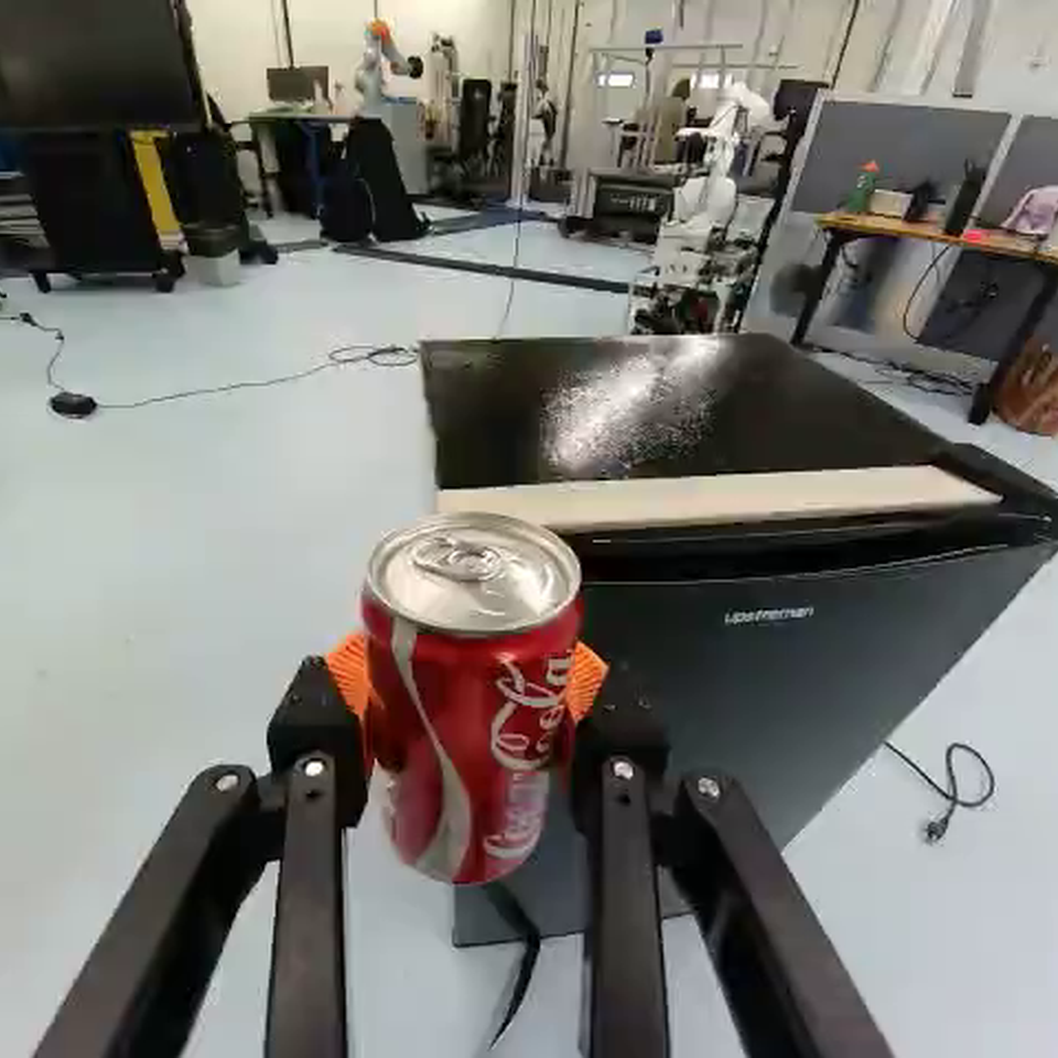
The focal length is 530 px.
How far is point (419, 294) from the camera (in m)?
3.715
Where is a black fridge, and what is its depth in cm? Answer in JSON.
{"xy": [787, 629], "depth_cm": 40.1}
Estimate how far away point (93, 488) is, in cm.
176.1
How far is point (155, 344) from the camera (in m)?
2.855
